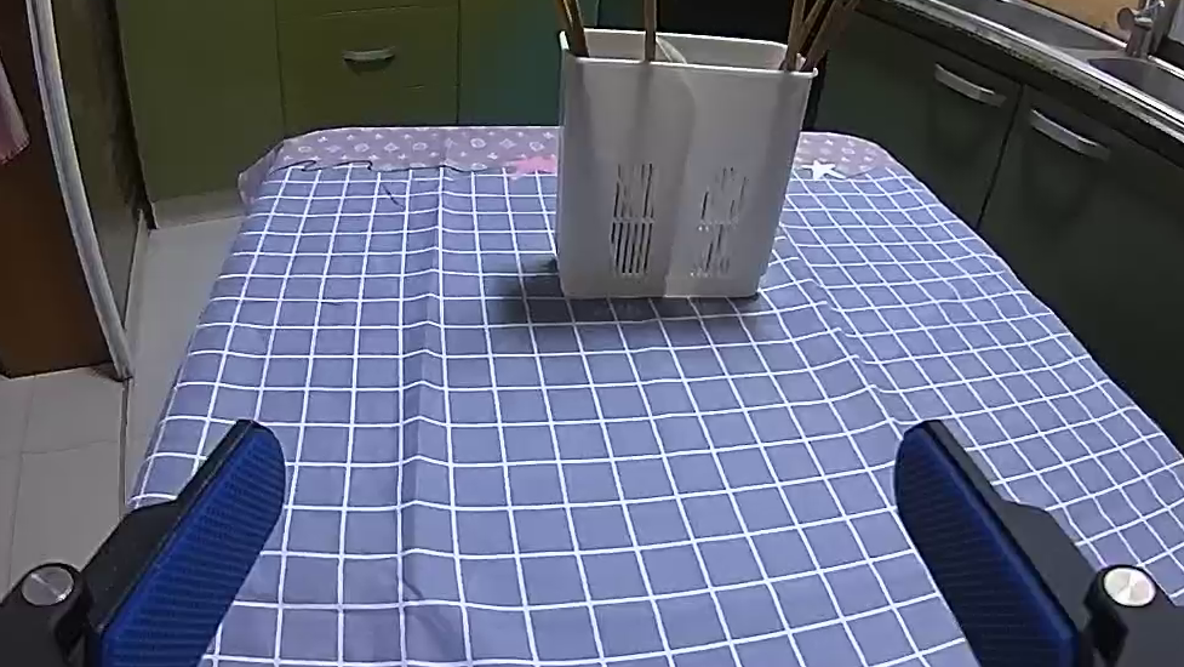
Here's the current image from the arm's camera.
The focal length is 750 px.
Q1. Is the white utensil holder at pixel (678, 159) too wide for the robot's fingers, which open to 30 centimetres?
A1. No.

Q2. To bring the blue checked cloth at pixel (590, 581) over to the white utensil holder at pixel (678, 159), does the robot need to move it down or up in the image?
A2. Up.

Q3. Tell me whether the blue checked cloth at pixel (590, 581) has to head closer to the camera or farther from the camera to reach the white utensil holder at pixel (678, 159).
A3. Farther.

